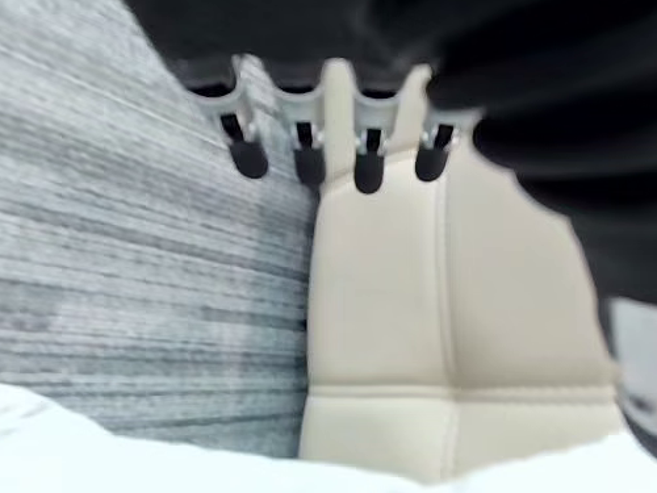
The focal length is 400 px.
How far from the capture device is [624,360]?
10.3cm

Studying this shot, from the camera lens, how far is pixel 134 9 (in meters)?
0.07

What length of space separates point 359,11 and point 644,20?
4.1 cm

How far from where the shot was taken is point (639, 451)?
0.13 m

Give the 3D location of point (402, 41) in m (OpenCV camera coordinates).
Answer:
(0.012, -0.032, 0.062)

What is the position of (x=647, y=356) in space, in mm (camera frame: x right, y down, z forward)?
(84, 29, 96)

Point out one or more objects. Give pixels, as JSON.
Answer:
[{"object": "sofa", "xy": [383, 326]}]

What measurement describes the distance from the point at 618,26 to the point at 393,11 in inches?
1.33

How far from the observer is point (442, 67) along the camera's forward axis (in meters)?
0.06

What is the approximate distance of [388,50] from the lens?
0.215 ft

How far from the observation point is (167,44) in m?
0.08

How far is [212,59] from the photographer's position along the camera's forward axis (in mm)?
83

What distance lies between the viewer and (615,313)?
0.310 feet
